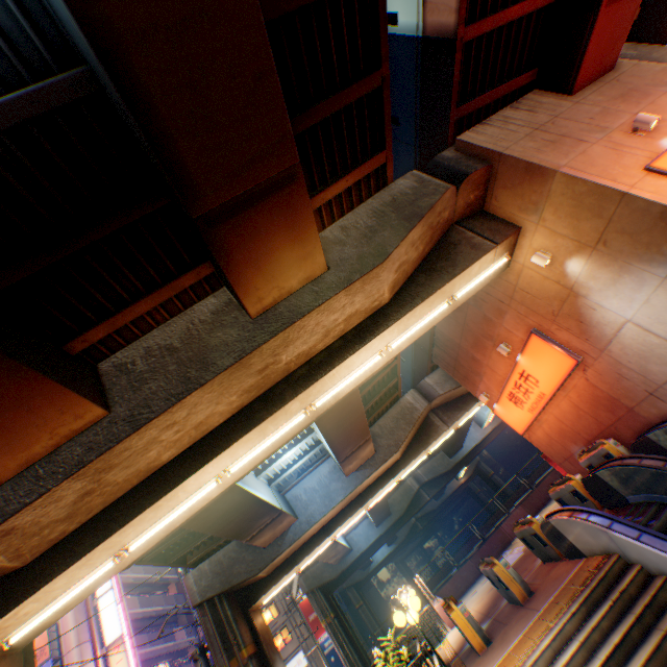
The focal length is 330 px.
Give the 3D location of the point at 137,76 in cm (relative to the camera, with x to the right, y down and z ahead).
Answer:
(-234, -307, 398)

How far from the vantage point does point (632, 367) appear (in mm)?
9234

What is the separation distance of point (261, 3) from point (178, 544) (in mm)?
18863

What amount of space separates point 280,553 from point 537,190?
18656 millimetres

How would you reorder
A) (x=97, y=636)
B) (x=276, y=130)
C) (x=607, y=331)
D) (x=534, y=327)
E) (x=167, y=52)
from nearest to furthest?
(x=167, y=52), (x=276, y=130), (x=607, y=331), (x=534, y=327), (x=97, y=636)

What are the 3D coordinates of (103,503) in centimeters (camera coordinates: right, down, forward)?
(-468, 347, 679)

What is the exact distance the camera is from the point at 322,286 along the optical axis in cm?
752

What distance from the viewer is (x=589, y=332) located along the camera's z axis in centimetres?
970

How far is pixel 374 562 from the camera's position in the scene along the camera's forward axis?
2185 inches

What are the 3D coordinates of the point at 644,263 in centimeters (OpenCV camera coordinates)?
(699, -158, 750)

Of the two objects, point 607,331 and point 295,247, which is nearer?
point 295,247

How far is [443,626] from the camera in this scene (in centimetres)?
1533

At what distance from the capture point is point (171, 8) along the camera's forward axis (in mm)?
3818

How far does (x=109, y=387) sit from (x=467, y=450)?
130ft

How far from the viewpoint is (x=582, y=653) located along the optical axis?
19.9ft

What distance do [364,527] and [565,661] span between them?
33.5 m

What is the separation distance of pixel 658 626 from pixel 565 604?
5.36 ft

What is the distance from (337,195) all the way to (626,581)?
33.7 feet

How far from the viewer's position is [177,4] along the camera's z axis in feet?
12.6

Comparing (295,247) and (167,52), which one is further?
(295,247)

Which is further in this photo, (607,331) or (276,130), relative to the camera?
(607,331)

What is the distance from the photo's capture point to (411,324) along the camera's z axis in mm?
8945

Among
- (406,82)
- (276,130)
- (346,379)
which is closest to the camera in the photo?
(276,130)
